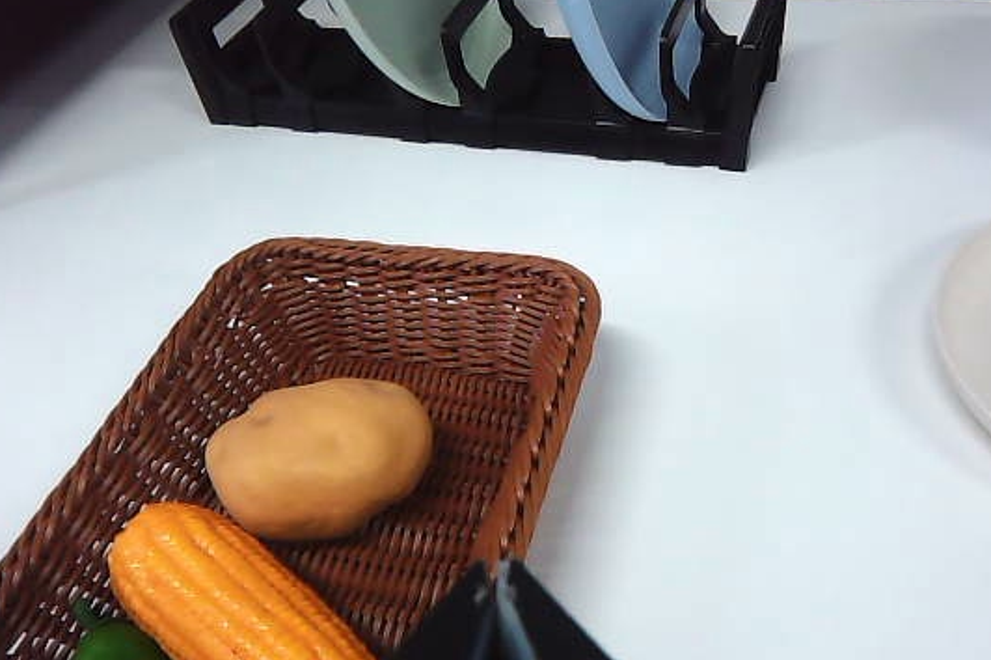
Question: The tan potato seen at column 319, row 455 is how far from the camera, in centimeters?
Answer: 32.8

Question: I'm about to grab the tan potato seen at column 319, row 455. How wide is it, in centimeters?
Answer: 6.3

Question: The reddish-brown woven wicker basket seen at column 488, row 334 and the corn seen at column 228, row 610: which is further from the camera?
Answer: reddish-brown woven wicker basket

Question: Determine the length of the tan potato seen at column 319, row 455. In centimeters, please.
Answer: 8.8

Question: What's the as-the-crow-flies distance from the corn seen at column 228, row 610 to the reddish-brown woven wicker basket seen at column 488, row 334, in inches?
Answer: 7.1

